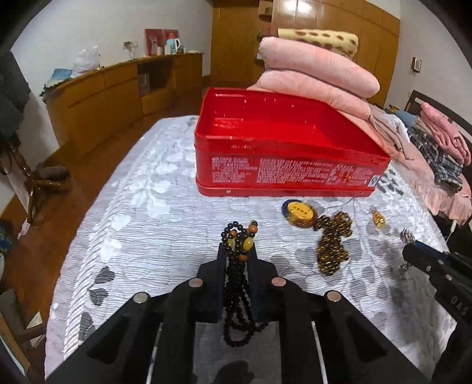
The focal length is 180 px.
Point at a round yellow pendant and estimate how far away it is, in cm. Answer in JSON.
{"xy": [298, 213], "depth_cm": 17.5}
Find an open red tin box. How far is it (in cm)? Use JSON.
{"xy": [283, 165], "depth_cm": 16.7}
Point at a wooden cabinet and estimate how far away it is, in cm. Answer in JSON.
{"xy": [112, 97], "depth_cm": 103.2}
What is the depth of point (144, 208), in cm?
17.0
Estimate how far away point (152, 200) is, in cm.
18.0
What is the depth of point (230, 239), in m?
0.118
